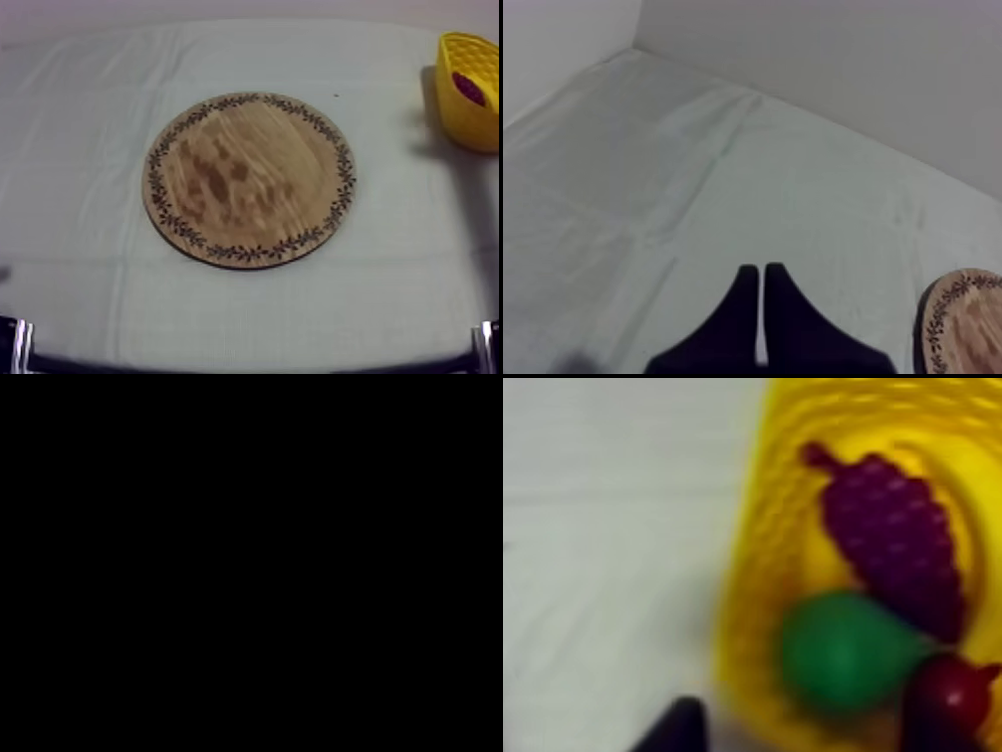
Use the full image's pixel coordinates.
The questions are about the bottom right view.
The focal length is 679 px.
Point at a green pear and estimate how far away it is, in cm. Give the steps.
Pixel: (844, 654)
Opposite edges: (797, 604), (889, 697)
Span in pixels = sqrt((889 - 797)^2 + (697 - 604)^2) = 131 px
Actual span ≈ 6.4 cm
Distance = focal length * actual span / span in pixels = 679 * 6.4 / 131 = 33.2 cm
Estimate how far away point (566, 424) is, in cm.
40.6
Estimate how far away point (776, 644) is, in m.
0.321
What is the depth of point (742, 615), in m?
0.296
